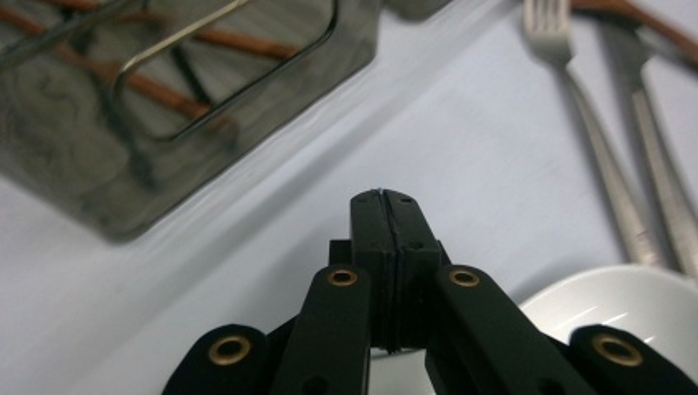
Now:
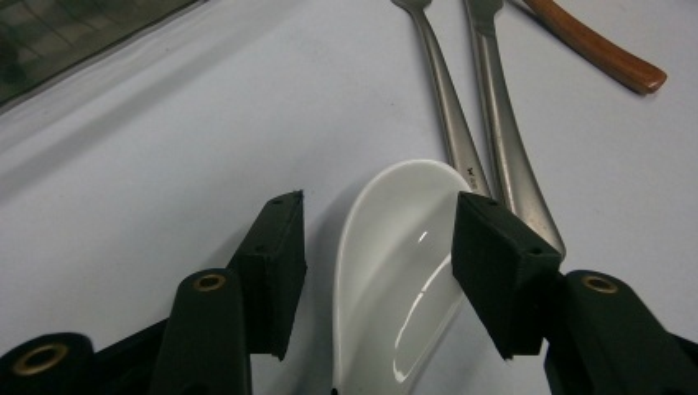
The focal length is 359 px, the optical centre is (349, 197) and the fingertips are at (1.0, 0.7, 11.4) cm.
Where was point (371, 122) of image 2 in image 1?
[529, 183]
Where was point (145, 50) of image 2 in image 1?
[320, 114]
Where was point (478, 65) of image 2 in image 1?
[631, 122]
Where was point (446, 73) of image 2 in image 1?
[598, 129]
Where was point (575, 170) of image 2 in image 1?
out of view
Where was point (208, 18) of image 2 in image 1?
[368, 83]
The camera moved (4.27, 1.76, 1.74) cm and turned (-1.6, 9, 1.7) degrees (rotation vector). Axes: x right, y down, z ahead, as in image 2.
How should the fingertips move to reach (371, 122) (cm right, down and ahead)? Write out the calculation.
In image 1: (529, 183)
Lens distortion: small
Without the rotation = (529, 183) rotated by (1.6, -9, -1.7) degrees = (463, 170)
Disparity in x = 463 - 371 = 92 px
Pixels from centre = 463 - 349 = 114 px
Depth = (focal length * move right - pixels from centre * move ahead) / disparity = (359 * 4.27 - 114 * 1.74) / 92 = (1532.93 - 198.36) / 92 = 1334.57 / 92 = 14.5 cm
Right of the camera = (x - centre x) * depth / focal length = (371 - 349) * 14.5 / 359 = 0.9 cm
Down from the camera = (y - centre y) * depth / focal length = (122 - 197) * 14.5 / 359 = -3.0 cm
Offset = (right, down, depth) - fingertips = (0.9, -3.0, 14.5) - (1.0, 0.7, 11.4) = (-0.1, -3.7, 3.1) cm
Between the fingers? no
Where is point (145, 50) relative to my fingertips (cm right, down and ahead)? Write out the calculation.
In image 1: (320, 114)
Lens distortion: small
Without the rotation = (320, 114) rotated by (1.6, -9, -1.7) degrees = (259, 103)
Disparity in x = 259 - 145 = 114 px
Pixels from centre = 259 - 349 = -90 px
Depth = (focal length * move right - pixels from centre * move ahead) / disparity = (359 * 4.27 - (-90) * 1.74) / 114 = (1532.93 - (-156.6)) / 114 = 1689.53 / 114 = 14.8 cm
Right of the camera ≈ -8.5 cm
Down from the camera ≈ -6.2 cm
Offset = (right, down, depth) - fingertips = (-8.5, -6.2, 14.8) - (1.0, 0.7, 11.4) = (-9.5, -6.9, 3.4) cm
Between the fingers? no
